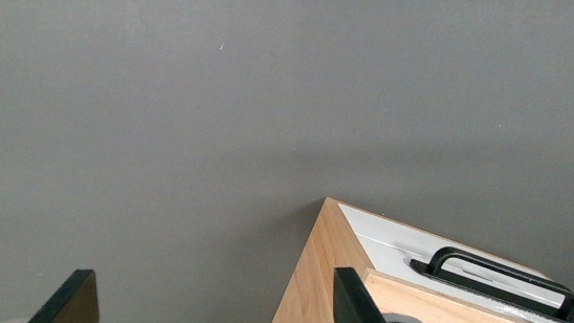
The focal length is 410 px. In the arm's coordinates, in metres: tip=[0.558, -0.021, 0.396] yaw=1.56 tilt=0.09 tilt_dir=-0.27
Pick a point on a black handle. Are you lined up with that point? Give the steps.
Black handle: pixel (516, 276)
Where the gripper would land: (241, 135)
Gap right in the picture ≈ 0.301 m
Gap up in the picture ≈ -0.137 m
Picture right, in the arm's axes = (cos(yaw), sin(yaw)) = (cos(1.56), sin(1.56)) = (0.011, 1.000)
Picture up, in the arm's axes = (-sin(yaw), cos(yaw)) = (-1.000, 0.011)
Move = gap right × picture right + gap up × picture up = 0.301 × (0.011, 1.000) + (-0.137) × (-1.000, 0.011) = (0.140, 0.299) m
New position = tip + move = (0.558, -0.021) + (0.140, 0.299) = (0.698, 0.278) m
Length of the move = √(0.140² + 0.299²) = 0.330 m
Lined up (within 0.02 m)? 0.330 ≥ 0.02, so no
